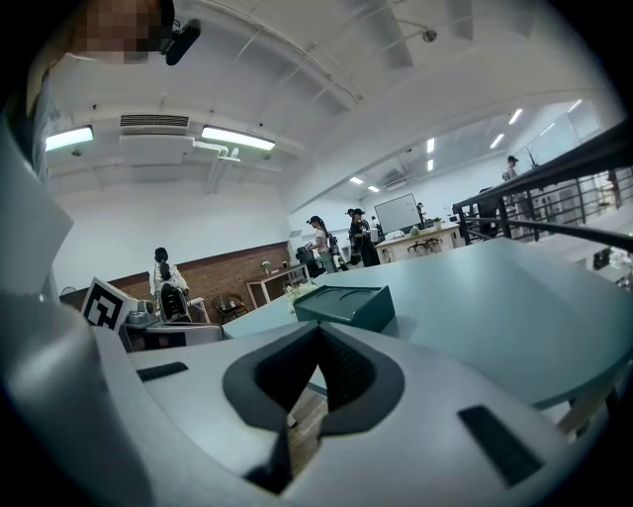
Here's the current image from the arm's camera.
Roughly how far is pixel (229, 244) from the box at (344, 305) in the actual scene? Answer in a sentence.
The vector from pixel (229, 244) to the box at (344, 305) has a length of 3.12 m.
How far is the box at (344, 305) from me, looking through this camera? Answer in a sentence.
In this image, the depth of the box at (344, 305) is roughly 0.32 m.
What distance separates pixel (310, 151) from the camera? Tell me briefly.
The picture puts pixel (310, 151) at a depth of 3.07 m.
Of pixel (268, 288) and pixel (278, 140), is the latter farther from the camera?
no
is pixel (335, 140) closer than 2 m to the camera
no
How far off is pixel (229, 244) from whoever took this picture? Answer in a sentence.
From the viewpoint of this photo, pixel (229, 244) is 2.80 m away.
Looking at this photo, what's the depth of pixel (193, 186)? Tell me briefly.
The z-distance from the camera to pixel (193, 186) is 2.38 m.
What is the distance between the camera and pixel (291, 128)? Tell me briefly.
Pixel (291, 128) has a depth from the camera of 2.42 m.
